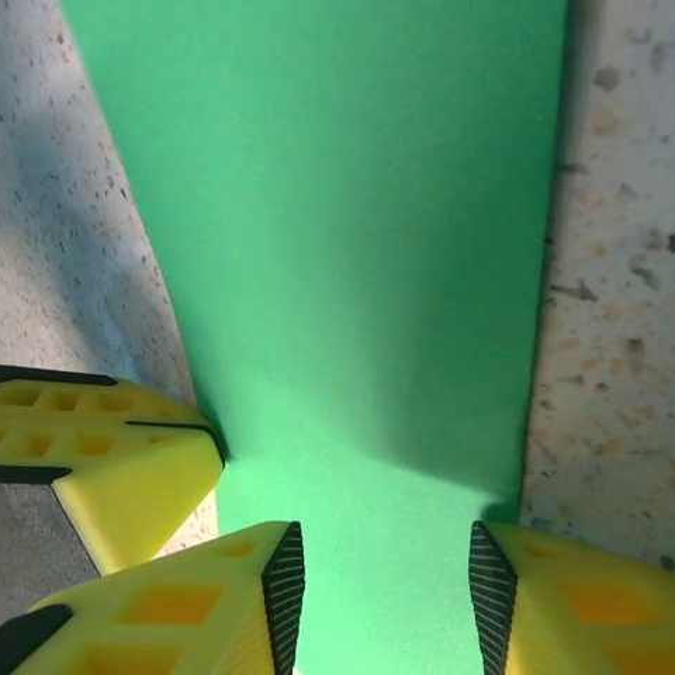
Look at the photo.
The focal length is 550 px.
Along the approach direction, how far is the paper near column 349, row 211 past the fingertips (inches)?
I'd say 0.6 inches.

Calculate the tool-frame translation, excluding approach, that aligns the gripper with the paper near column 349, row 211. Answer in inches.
It's 0.2 inches to the left and 2.1 inches up.

